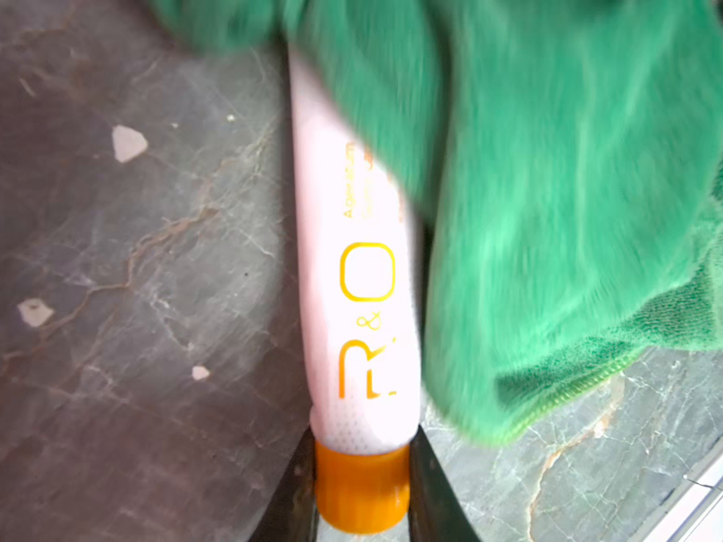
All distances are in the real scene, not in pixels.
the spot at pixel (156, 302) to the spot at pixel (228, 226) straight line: 0.029 m.
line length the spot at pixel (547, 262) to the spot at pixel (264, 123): 0.093 m.
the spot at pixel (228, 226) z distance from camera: 0.090 m.
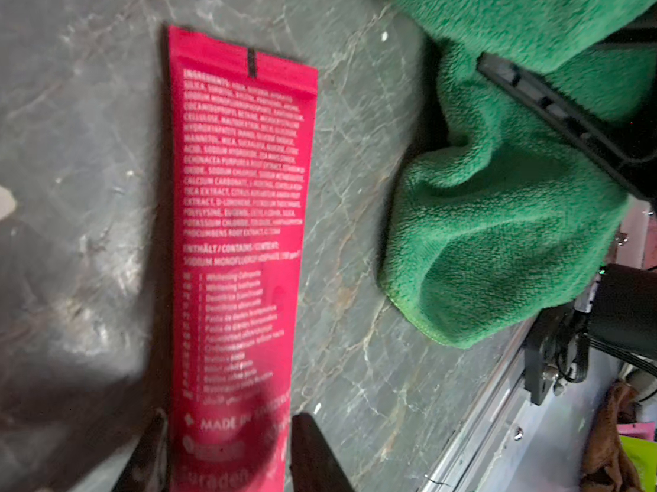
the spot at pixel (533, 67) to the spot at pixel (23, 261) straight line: 0.150 m.
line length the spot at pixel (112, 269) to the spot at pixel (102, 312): 0.010 m.
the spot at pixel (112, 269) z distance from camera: 0.082 m.
